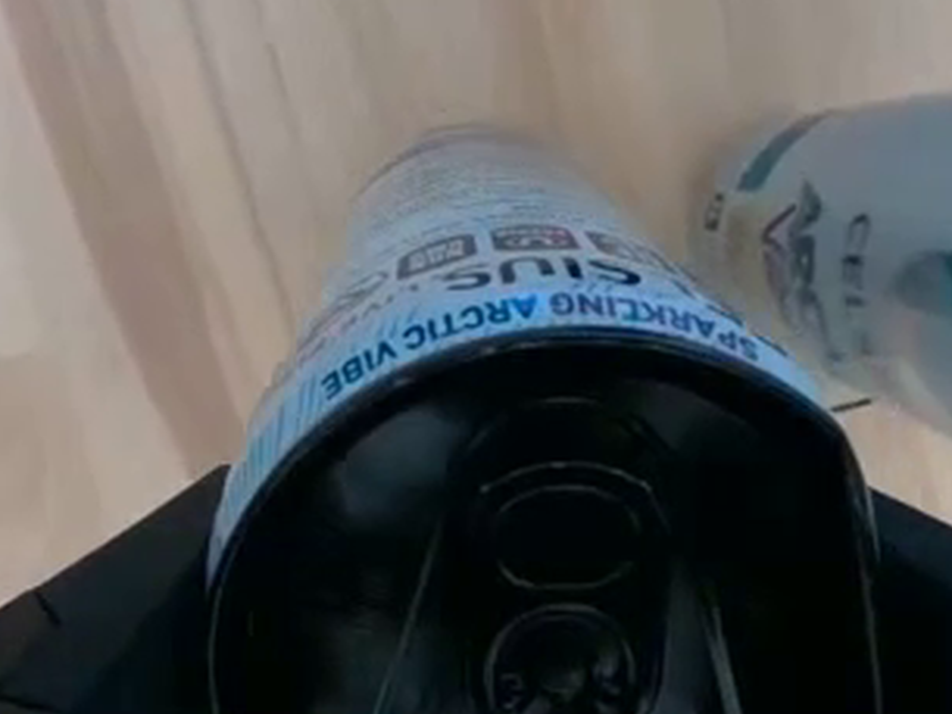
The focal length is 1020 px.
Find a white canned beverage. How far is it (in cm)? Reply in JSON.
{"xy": [547, 544], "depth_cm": 7.9}
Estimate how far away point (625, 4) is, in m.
0.239
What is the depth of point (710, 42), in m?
0.241
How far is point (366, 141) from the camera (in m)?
0.246
